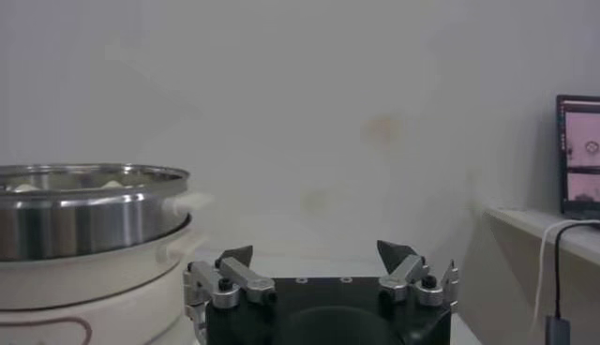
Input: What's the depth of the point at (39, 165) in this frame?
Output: In this image, the depth of the point at (39, 165) is roughly 537 millimetres.
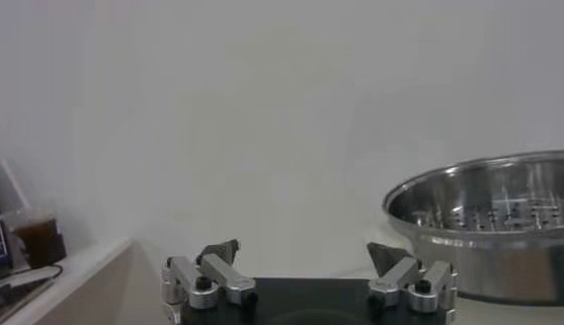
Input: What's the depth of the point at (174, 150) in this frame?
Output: In this image, the depth of the point at (174, 150) is roughly 703 millimetres.
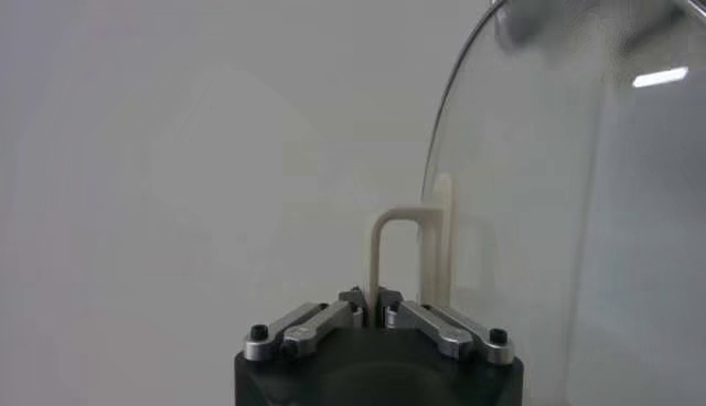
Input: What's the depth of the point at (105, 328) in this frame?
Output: In this image, the depth of the point at (105, 328) is roughly 618 millimetres.
